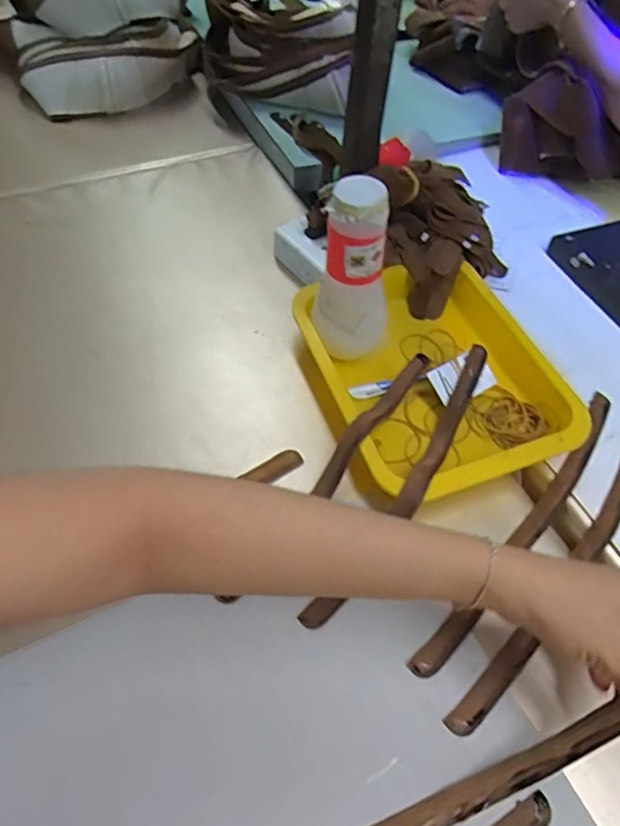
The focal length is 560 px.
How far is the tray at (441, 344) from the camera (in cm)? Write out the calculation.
Opposite edges: (322, 412), (529, 336)
Physical span ≈ 20.6 cm
Apparent span = √((529 - 322)² + (412 - 336)²) = 221 px
Distance from the camera = focal length · physical span / apparent span = 560 · 20.6 / 221 = 52.2 cm
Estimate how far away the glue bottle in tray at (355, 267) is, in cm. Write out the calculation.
Opposite edges: (354, 174), (349, 360)
Physical span ≈ 16.4 cm
Apparent span = √((354 - 349)² + (360 - 174)²) = 186 px
Distance from the camera = focal length · physical span / apparent span = 560 · 16.4 / 186 = 49.4 cm
